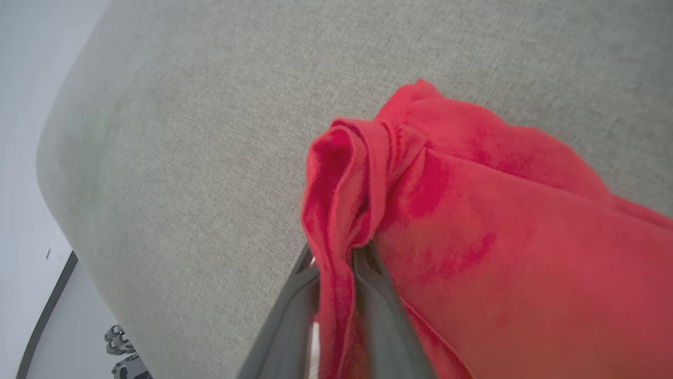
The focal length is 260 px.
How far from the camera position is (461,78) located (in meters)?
0.129

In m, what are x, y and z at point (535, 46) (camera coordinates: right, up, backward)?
(0.097, 0.069, -0.121)

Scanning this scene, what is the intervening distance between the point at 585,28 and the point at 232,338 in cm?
24.8

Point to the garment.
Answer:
(473,210)

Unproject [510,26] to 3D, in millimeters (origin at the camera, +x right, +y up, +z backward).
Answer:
(89, 82, -127)

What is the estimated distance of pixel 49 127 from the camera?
0.324 metres

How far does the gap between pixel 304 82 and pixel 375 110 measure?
53 millimetres

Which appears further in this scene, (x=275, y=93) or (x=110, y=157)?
(x=110, y=157)

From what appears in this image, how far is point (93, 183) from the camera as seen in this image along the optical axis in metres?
0.245

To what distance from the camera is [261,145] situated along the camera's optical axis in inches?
6.50

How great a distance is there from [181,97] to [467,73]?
0.209m

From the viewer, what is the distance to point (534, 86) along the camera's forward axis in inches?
4.58

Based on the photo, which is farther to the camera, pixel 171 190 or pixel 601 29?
pixel 171 190

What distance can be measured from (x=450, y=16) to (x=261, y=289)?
0.187m

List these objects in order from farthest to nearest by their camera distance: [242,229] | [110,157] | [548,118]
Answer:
[110,157] → [242,229] → [548,118]

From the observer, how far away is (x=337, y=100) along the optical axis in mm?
151

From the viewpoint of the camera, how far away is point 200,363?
160 millimetres

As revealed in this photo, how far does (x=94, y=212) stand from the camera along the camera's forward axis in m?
0.236
